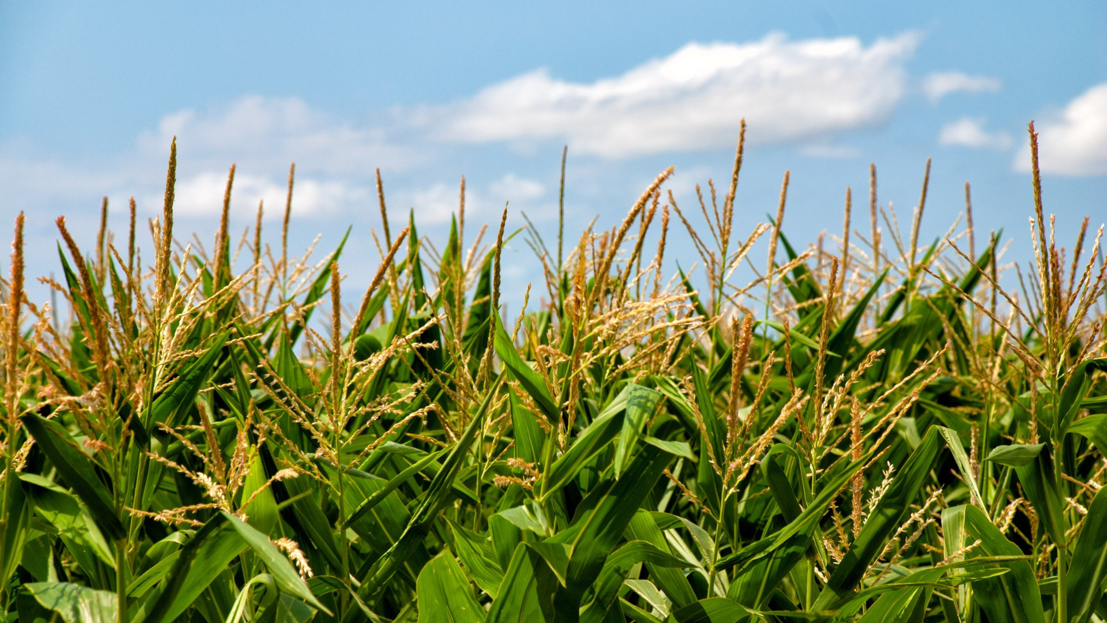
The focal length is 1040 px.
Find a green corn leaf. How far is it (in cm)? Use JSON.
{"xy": [425, 508], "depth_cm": 176.3}
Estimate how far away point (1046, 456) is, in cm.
192.2
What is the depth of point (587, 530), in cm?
166.4
